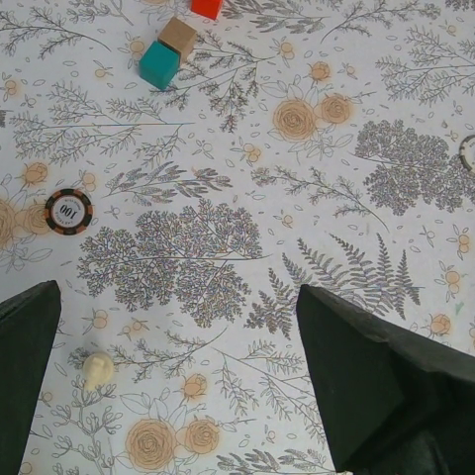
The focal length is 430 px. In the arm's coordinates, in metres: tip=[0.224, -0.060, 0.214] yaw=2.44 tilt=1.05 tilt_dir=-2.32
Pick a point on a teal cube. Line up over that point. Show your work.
Teal cube: at (159, 59)
Where the gripper would land: (159, 307)
Error right in the image ~ -0.004 m
Error up in the image ~ 0.205 m
Image right, in the arm's axes = (cos(yaw), sin(yaw)) = (cos(2.44), sin(2.44)) = (-0.764, 0.645)
Image up, in the arm's axes = (-sin(yaw), cos(yaw)) = (-0.645, -0.764)
Move = error right * image right + error up * image up = -0.004 * (-0.764, 0.645) + 0.205 * (-0.645, -0.764) = (-0.129, -0.159) m
New position = tip + move = (0.224, -0.060) + (-0.129, -0.159) = (0.095, -0.219) m
Length of the move = sqrt((-0.129)**2 + (-0.159)**2) = 0.205 m
Lined up before moving (within 0.02 m)? 0.205 >= 0.02, so no
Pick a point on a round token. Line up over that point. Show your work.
Round token: at (66, 205)
Where the gripper would land: (159, 307)
Error right in the image ~ -0.079 m
Error up in the image ~ 0.085 m
Image right, in the arm's axes = (cos(yaw), sin(yaw)) = (cos(2.44), sin(2.44)) = (-0.764, 0.645)
Image up, in the arm's axes = (-sin(yaw), cos(yaw)) = (-0.645, -0.764)
Move = error right * image right + error up * image up = -0.079 * (-0.764, 0.645) + 0.085 * (-0.645, -0.764) = (0.006, -0.116) m
New position = tip + move = (0.224, -0.060) + (0.006, -0.116) = (0.230, -0.176) m
Length of the move = sqrt(0.006**2 + (-0.116)**2) = 0.116 m
Lined up before moving (within 0.02 m)? 0.116 >= 0.02, so no
